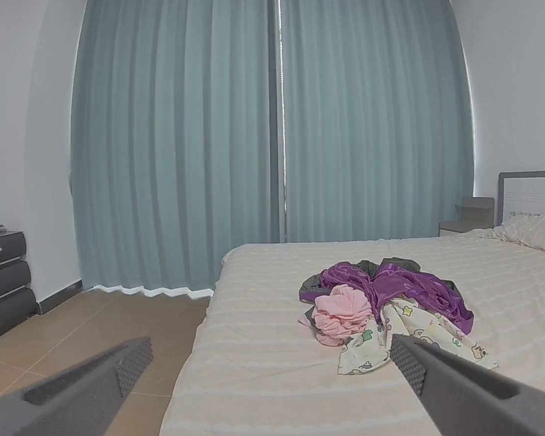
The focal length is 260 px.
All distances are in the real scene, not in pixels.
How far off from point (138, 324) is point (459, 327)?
153.9 centimetres

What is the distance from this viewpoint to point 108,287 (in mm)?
1745

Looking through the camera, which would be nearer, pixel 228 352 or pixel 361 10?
pixel 228 352

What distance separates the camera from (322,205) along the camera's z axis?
177.2 cm

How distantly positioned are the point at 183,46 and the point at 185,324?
187.9 centimetres

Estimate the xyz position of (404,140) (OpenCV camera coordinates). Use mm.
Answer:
(1010, -591, 1775)

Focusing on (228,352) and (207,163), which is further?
(207,163)

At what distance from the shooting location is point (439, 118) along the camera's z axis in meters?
1.788

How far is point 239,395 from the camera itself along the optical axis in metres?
0.357

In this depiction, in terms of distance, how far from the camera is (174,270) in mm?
1786

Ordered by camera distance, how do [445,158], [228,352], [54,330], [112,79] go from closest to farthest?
[228,352] < [54,330] < [112,79] < [445,158]

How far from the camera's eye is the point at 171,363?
1025 mm

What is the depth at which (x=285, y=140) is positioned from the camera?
169.2 centimetres

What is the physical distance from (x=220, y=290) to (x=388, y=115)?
172.0 cm

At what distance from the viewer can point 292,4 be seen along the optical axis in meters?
1.580

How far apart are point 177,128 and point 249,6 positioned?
1.076m

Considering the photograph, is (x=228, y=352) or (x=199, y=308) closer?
(x=228, y=352)

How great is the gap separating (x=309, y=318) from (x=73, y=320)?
1.548 metres

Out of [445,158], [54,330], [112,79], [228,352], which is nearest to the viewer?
[228,352]

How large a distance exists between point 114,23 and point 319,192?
207.9 cm

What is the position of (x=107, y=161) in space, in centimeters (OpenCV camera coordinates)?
(-119.3, -41.1, 162.7)

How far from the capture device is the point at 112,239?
5.595ft

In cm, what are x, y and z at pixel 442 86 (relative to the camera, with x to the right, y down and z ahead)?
(142.9, -110.0, 175.6)
